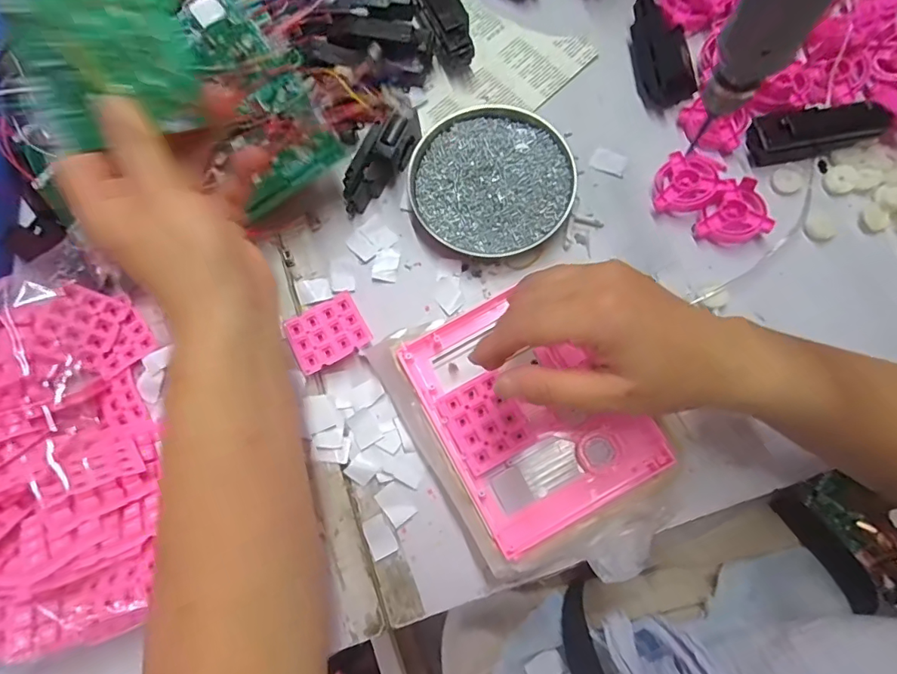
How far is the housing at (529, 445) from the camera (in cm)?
35.5
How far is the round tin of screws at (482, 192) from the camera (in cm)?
42.3
